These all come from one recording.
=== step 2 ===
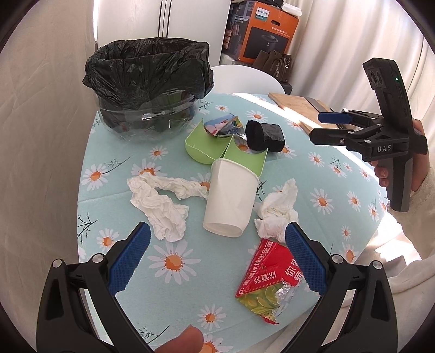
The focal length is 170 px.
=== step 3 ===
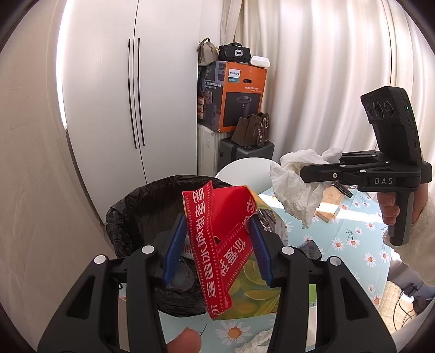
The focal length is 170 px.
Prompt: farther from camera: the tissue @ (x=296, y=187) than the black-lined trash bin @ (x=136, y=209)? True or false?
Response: false

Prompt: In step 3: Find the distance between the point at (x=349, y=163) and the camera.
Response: approx. 0.16 m

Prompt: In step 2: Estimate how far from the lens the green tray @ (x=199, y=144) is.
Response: approx. 0.30 m

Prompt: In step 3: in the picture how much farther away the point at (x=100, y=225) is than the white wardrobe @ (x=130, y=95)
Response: approx. 0.26 m

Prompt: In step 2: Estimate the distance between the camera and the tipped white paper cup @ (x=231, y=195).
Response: approx. 0.21 m

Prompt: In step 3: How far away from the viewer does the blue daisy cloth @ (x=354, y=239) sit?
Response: approx. 0.40 m

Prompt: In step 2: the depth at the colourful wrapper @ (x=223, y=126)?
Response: approx. 0.31 m

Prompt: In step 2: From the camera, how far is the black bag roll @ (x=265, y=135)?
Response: approx. 0.32 m

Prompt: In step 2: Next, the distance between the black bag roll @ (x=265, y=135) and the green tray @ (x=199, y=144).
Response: approx. 0.13 m

